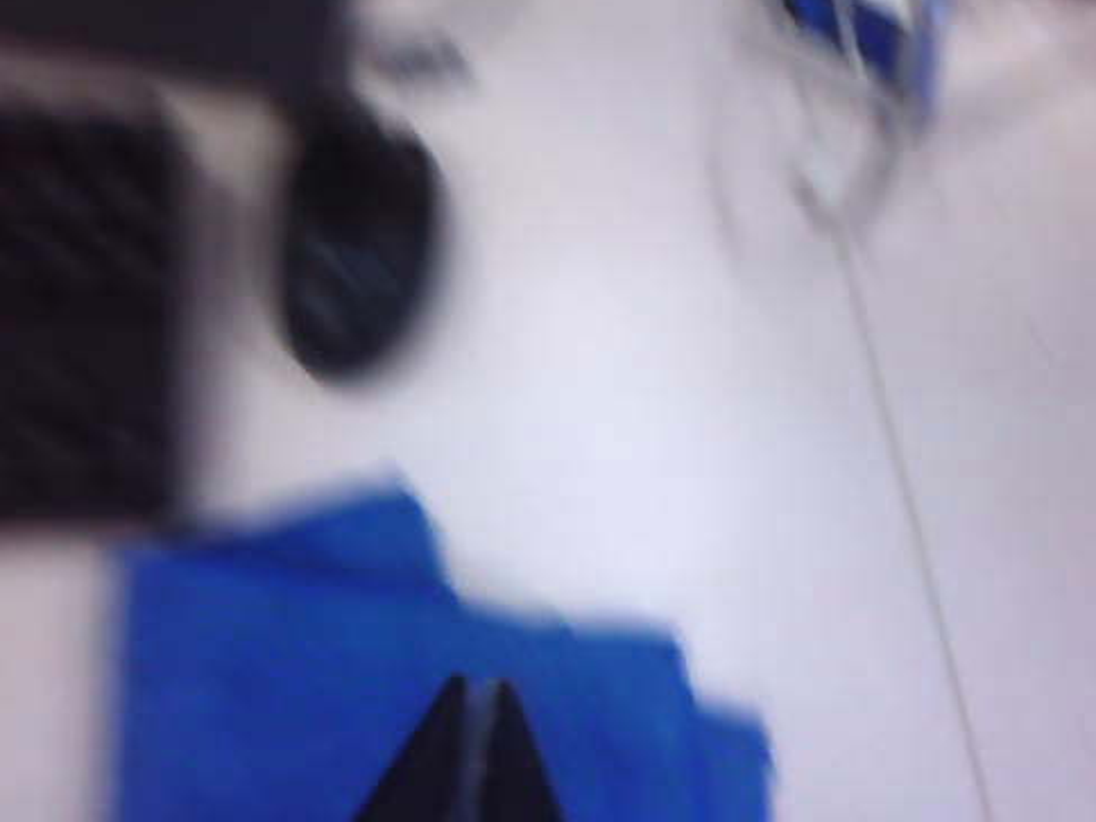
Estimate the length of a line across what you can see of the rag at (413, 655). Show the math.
Real size ~ 17.8 cm
Edge pixels: (116, 655), (682, 655)
Size in the image = 682 - 116 = 566 px
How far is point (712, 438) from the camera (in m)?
0.399
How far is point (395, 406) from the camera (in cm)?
35.9
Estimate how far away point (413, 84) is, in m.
0.419
